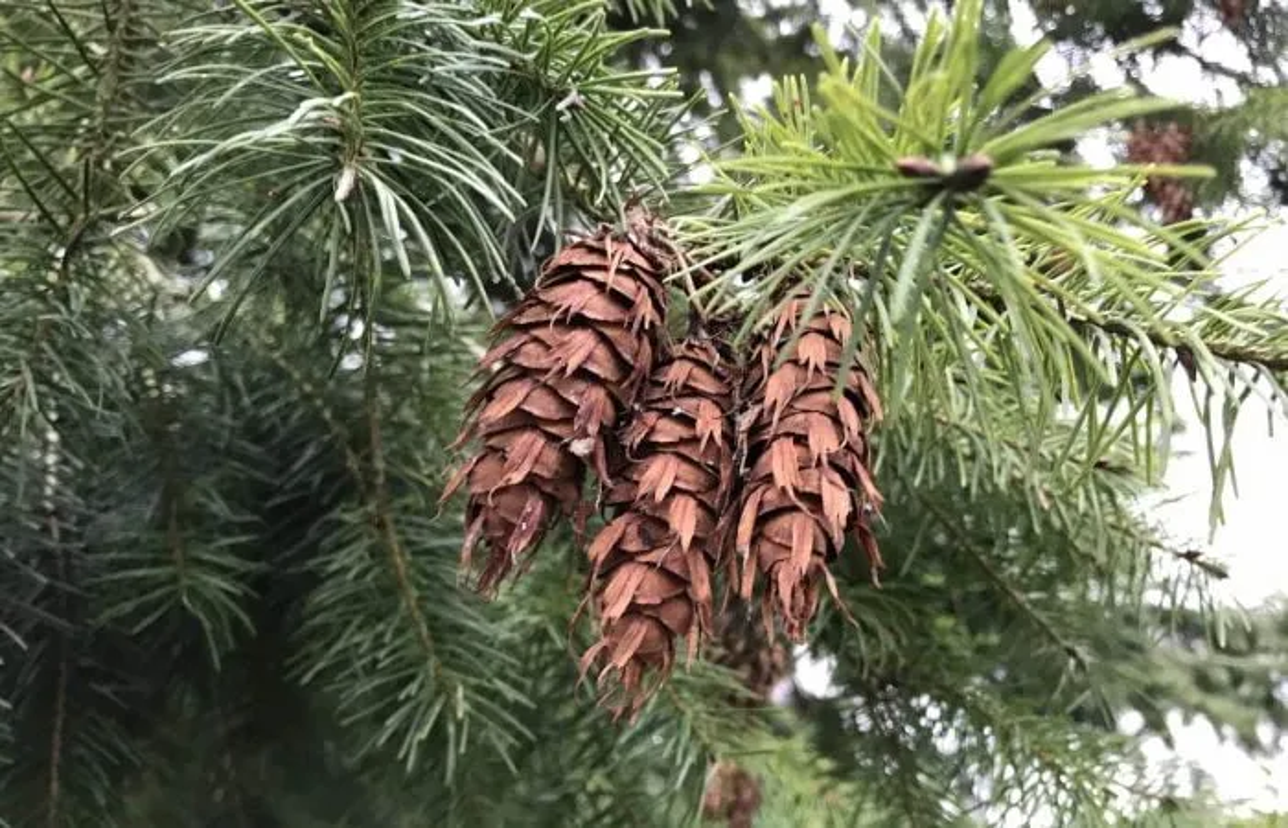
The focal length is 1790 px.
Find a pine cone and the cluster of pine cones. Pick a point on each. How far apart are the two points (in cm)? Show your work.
Pine cone: at (667, 523), depth ~ 34.3 cm
Cluster of pine cones: at (665, 453), depth ~ 34.6 cm
Offset across the image ~ 1.3 cm
Depth offset = 34.6 - 34.3 = 0.3 cm
Total distance = sqrt(offset across the image**2 + depth offset**2) = sqrt(1.3**2 + 0.3**2) = 1.3 cm
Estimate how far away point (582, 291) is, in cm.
35.9
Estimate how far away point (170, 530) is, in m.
0.506
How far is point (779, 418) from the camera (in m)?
0.343
